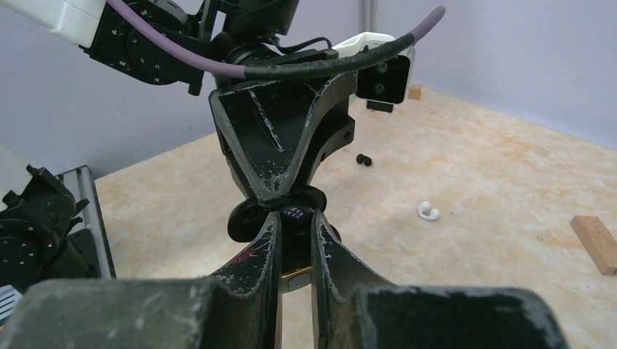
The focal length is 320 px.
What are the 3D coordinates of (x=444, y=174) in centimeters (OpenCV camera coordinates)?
(21.1, -0.3, 48.5)

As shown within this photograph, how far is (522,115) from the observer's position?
2.009 ft

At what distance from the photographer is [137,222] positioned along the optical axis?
46.9 centimetres

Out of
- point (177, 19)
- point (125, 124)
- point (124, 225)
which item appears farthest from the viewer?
point (125, 124)

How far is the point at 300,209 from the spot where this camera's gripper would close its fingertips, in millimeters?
5

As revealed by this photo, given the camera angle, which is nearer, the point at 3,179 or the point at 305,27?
the point at 3,179

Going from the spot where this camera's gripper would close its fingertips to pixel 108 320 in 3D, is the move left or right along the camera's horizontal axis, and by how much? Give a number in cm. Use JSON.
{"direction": "left", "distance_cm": 1.6}

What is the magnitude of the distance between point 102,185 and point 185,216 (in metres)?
0.206

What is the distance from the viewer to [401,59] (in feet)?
0.763

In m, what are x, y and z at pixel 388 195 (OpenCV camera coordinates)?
(0.118, 0.027, 0.462)

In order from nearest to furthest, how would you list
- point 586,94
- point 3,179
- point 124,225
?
point 3,179
point 124,225
point 586,94

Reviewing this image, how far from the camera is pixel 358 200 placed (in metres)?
0.459

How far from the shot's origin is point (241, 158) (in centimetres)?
16.8

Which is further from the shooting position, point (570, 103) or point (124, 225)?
point (570, 103)

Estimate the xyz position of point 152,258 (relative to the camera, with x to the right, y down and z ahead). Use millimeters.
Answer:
(-206, 108, 412)

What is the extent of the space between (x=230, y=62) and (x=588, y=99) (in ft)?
1.943

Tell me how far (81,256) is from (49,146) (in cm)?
30.6

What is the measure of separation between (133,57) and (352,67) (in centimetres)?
16.6

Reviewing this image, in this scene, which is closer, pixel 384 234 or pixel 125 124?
pixel 384 234

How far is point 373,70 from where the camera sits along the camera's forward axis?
0.804 ft

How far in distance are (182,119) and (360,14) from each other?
52.2 cm

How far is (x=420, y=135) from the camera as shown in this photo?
1.901 feet

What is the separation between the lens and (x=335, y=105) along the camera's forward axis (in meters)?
0.235

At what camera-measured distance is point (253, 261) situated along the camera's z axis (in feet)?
0.289

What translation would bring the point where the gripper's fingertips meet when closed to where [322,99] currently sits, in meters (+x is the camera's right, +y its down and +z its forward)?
(0.013, -0.068, 0.047)

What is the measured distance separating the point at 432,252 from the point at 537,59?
434 millimetres

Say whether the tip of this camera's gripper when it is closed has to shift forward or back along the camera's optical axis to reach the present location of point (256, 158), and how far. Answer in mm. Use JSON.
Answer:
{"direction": "forward", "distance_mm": 20}
